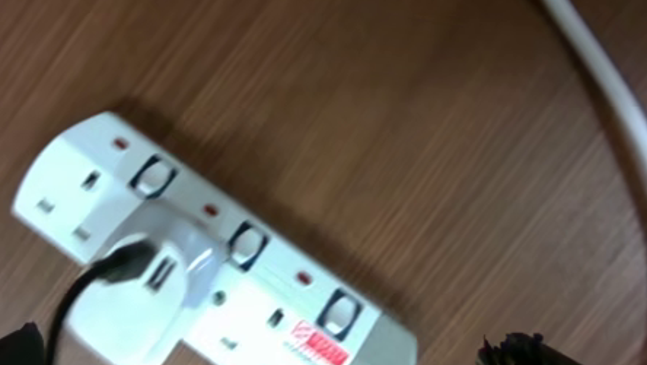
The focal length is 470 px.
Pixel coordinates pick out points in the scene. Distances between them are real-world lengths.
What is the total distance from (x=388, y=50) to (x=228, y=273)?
0.450 feet

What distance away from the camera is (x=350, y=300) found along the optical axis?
0.741ft

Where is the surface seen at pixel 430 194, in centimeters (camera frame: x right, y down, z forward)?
(5.3, 0.6, 24.7)

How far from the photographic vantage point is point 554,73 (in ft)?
0.824

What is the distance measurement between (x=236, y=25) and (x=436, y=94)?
4.26 inches

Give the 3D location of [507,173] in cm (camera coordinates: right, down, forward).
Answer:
(9.2, -0.5, 24.9)

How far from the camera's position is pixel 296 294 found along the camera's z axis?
221 millimetres

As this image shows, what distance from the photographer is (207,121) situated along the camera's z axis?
0.786ft

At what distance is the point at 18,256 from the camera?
233 millimetres

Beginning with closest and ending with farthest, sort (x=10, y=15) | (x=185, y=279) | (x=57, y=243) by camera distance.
1. (x=185, y=279)
2. (x=57, y=243)
3. (x=10, y=15)

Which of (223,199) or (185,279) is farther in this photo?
(223,199)

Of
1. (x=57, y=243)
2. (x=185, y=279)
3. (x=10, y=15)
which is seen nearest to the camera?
(x=185, y=279)

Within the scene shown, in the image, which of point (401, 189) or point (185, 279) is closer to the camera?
point (185, 279)

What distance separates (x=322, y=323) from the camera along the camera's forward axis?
0.724 feet

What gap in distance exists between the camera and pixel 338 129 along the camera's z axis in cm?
24.4

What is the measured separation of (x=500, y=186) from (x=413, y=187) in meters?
0.044

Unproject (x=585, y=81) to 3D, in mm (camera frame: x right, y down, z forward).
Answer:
(131, -51, 252)

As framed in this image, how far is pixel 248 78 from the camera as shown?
0.241 m

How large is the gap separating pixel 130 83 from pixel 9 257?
11.2cm

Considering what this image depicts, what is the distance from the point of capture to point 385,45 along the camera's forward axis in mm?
246

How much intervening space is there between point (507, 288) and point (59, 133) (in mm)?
245

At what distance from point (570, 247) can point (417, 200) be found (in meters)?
0.080

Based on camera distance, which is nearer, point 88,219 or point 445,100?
point 88,219
